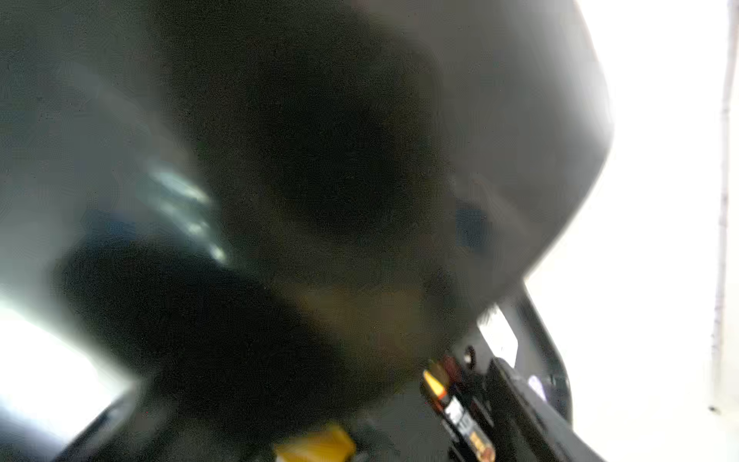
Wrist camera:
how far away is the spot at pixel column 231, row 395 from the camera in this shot 8.5 cm
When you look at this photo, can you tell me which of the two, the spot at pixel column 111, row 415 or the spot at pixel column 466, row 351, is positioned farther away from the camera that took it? The spot at pixel column 466, row 351
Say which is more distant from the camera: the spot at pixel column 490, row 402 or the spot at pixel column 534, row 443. The spot at pixel column 490, row 402
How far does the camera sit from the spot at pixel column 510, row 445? 8.2 cm
